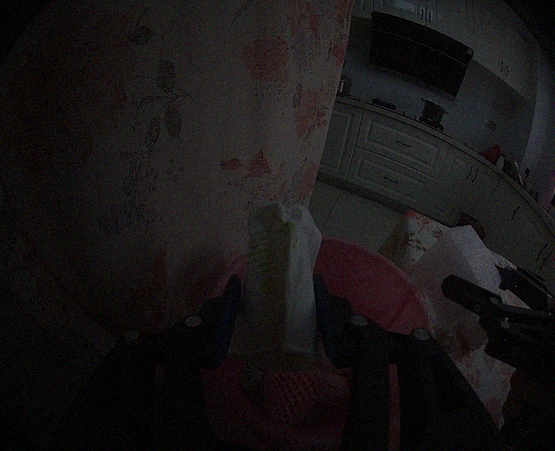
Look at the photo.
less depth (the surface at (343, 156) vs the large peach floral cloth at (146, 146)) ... the large peach floral cloth at (146, 146)
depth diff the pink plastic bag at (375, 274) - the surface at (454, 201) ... -106 cm
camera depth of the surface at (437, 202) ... 140 cm
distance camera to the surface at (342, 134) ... 152 cm
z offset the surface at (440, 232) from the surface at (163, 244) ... 24 cm
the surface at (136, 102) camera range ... 10 cm
